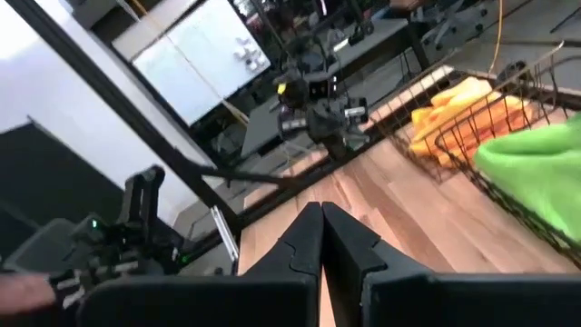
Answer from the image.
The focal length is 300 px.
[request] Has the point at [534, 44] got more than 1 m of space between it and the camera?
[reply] yes
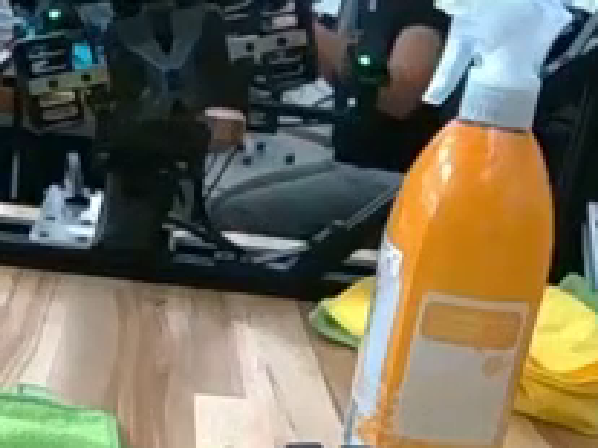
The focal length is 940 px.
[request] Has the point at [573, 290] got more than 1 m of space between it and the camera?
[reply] no
